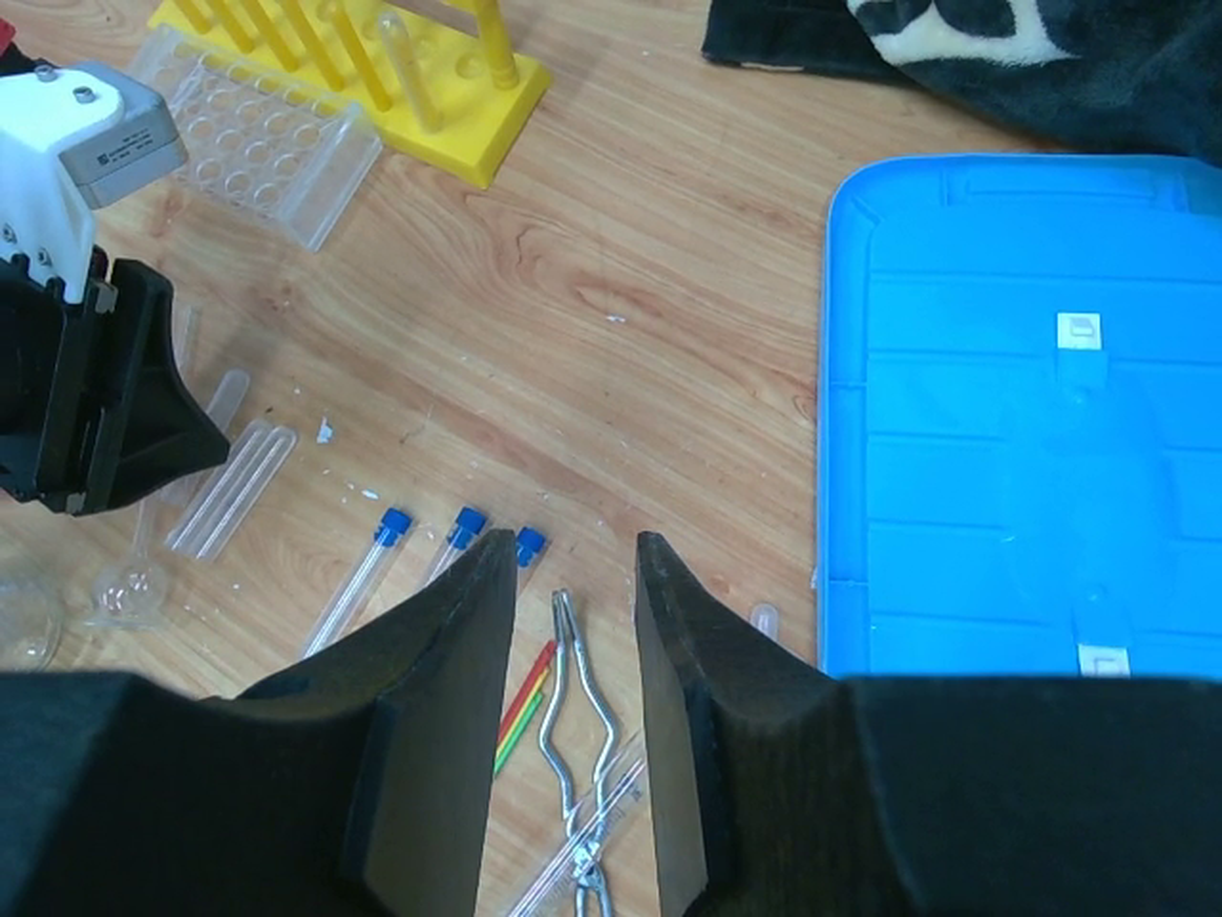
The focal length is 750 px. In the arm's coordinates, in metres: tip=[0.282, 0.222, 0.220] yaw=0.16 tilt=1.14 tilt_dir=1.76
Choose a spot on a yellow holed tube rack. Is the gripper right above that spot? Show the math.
Yellow holed tube rack: pixel (447, 94)
Spot straight below the gripper: (619, 616)
Offset right in the image: about -0.092 m
Offset up in the image: about 0.279 m
Image right, in the arm's axes = (cos(yaw), sin(yaw)) = (cos(0.16), sin(0.16)) = (0.987, 0.159)
Image up, in the arm's axes = (-sin(yaw), cos(yaw)) = (-0.159, 0.987)
Move = offset right * image right + offset up * image up = -0.092 * (0.987, 0.159) + 0.279 * (-0.159, 0.987) = (-0.135, 0.261) m
Target = tip + move = (0.282, 0.222) + (-0.135, 0.261) = (0.147, 0.483) m
Distance to move = sqrt((-0.135)^2 + 0.261^2) = 0.294 m
Lined up (within 0.02 m)? 0.294 >= 0.02, so no
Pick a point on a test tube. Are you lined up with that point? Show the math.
Test tube: pixel (371, 568)
Spot straight below the gripper: (619, 616)
Offset right in the image: about -0.120 m
Offset up in the image: about 0.023 m
Image right, in the arm's axes = (cos(yaw), sin(yaw)) = (cos(0.16), sin(0.16)) = (0.987, 0.159)
Image up, in the arm's axes = (-sin(yaw), cos(yaw)) = (-0.159, 0.987)
Move = offset right * image right + offset up * image up = -0.120 * (0.987, 0.159) + 0.023 * (-0.159, 0.987) = (-0.122, 0.004) m
Target = tip + move = (0.282, 0.222) + (-0.122, 0.004) = (0.160, 0.226) m
Distance to move = sqrt((-0.122)^2 + 0.004^2) = 0.122 m
Lined up (within 0.02 m)? 0.122 >= 0.02, so no
